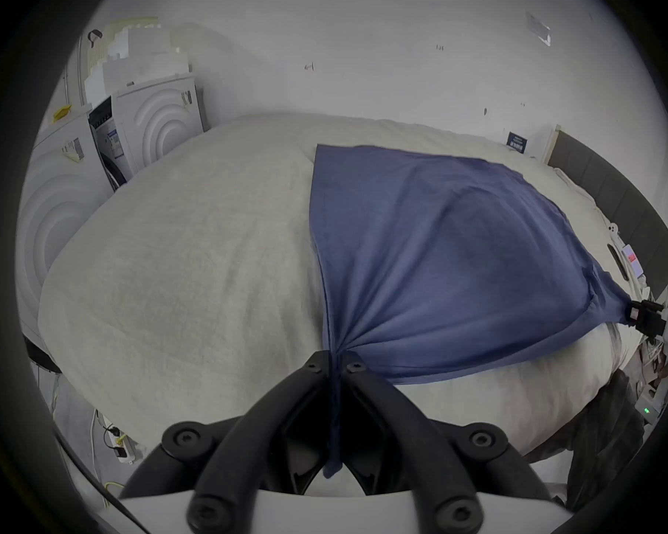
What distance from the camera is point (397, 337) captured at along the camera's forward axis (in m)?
0.155

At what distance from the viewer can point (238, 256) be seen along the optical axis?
0.706 feet

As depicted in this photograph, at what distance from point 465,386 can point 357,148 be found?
0.451 metres

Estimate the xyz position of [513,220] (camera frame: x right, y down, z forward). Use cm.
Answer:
(29.4, -7.4, 25.6)

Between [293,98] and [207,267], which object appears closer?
[207,267]

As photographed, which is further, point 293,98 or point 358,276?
point 293,98

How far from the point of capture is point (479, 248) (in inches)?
8.61

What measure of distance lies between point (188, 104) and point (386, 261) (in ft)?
3.876

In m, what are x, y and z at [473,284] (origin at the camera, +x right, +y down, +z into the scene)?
(0.144, 0.019, 0.185)

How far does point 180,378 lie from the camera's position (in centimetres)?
12.7

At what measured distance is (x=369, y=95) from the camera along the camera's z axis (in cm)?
80.3

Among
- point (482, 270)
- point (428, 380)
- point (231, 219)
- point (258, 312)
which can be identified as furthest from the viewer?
point (231, 219)

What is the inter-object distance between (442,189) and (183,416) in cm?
42.7

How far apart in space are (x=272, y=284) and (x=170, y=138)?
974mm

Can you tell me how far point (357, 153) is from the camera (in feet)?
1.261

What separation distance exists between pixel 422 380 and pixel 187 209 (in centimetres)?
37.9

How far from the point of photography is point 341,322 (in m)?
0.159

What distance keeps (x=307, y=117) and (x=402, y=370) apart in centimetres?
94.4

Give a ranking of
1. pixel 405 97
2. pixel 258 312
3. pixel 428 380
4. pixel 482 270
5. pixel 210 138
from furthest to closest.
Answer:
pixel 405 97 → pixel 210 138 → pixel 482 270 → pixel 258 312 → pixel 428 380

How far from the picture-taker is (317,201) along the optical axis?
0.271 metres

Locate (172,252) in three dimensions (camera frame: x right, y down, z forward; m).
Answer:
(-0.205, -0.017, 0.216)

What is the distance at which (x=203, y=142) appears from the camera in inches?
20.92

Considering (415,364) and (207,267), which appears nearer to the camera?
(415,364)
